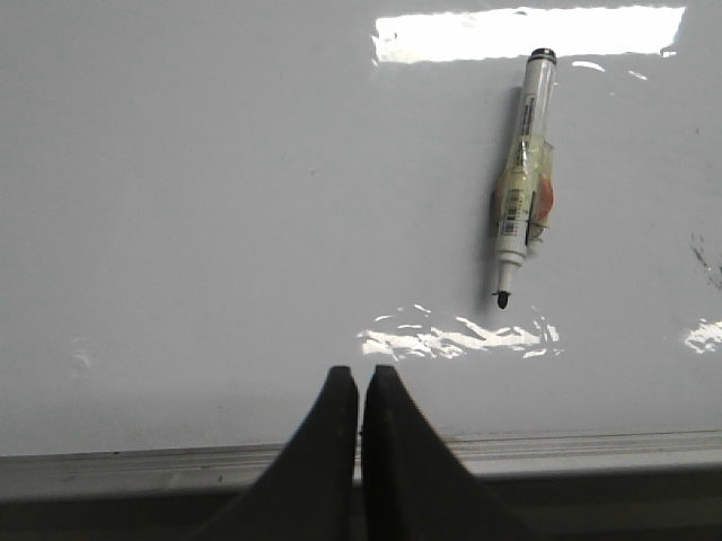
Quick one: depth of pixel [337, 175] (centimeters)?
29.3 cm.

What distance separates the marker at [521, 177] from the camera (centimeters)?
27.2 cm.

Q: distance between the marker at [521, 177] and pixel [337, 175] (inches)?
3.7 in.

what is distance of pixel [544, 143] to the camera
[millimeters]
284 mm.

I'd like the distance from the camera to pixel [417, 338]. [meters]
0.277 m.

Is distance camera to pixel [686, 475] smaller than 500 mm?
Yes.

